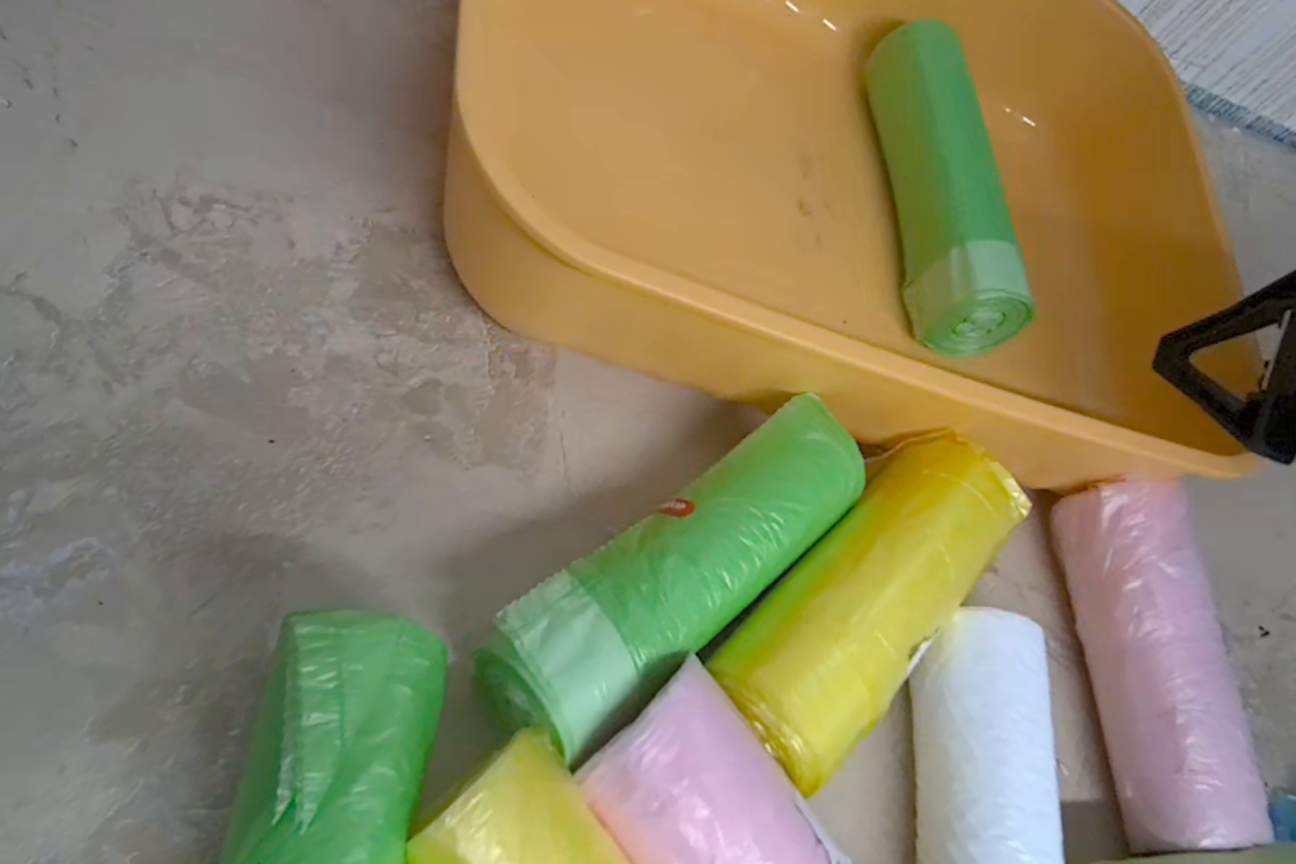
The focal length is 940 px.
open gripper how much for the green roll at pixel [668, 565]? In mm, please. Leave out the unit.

39

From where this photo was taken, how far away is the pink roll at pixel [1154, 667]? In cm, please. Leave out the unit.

35.2

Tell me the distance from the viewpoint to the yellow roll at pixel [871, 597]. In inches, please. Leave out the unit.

11.4

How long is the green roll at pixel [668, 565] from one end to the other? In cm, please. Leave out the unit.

14.3

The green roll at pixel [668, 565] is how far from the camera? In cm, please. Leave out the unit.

26.9

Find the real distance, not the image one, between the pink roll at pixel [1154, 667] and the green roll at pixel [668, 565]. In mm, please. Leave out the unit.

210

